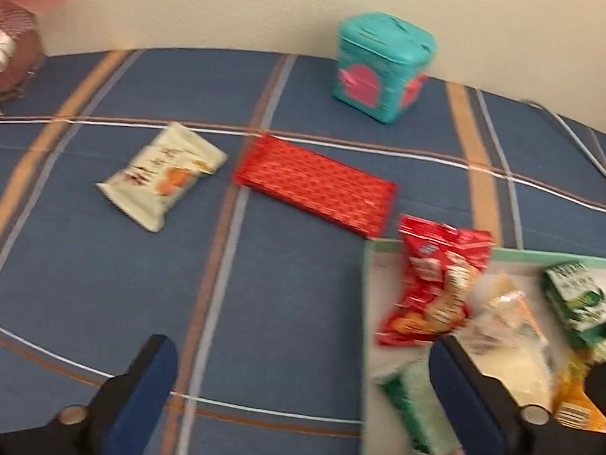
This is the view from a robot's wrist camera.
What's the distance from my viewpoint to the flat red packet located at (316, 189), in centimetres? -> 27.9 centimetres from the camera.
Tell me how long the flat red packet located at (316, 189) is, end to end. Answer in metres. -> I'd guess 0.123 metres.
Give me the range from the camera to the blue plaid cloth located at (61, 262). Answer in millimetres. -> 244 millimetres, roughly.
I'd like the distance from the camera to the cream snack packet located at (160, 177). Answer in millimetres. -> It's about 267 millimetres away.
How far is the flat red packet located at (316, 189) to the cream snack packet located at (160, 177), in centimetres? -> Looks like 12.1 centimetres.
